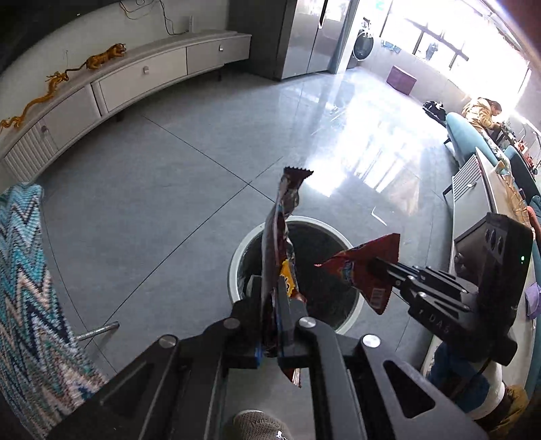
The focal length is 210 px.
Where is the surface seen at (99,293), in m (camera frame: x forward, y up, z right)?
(0.488, -0.212, -0.549)

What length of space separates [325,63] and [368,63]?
5.525ft

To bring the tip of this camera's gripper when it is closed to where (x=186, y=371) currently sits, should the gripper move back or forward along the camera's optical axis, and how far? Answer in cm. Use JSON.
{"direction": "back", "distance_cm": 6.8}

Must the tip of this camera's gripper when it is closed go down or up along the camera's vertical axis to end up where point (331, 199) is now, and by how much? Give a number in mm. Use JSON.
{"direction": "up", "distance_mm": 151}

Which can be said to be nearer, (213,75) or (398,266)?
(398,266)

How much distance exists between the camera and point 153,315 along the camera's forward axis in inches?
19.62

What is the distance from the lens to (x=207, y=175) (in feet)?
2.531

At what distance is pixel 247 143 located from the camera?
89.5 cm

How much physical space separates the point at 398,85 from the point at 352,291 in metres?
3.296

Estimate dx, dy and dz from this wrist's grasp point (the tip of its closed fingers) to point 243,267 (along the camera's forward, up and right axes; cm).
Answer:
(25.9, -4.0, -4.6)

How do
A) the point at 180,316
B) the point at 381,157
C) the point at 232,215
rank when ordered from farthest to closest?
the point at 381,157, the point at 232,215, the point at 180,316

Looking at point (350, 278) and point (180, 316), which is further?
point (180, 316)

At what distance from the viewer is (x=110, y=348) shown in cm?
41.2

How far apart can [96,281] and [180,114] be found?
3.133 ft

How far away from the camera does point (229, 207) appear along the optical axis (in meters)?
0.712

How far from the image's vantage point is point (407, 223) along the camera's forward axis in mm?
805

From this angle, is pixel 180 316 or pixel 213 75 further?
pixel 213 75

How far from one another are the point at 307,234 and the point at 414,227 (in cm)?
70.8

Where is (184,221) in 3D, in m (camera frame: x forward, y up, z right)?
(0.662, 0.024, -0.279)

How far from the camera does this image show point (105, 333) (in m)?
0.431

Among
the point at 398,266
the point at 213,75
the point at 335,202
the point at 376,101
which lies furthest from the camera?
the point at 376,101

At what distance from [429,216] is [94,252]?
152.4cm

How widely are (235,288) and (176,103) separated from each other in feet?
4.087

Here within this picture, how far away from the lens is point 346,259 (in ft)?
0.650

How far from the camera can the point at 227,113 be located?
3.317 feet

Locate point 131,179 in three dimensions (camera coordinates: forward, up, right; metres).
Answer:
(0.719, 0.203, -0.573)

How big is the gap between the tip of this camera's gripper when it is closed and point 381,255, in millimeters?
115
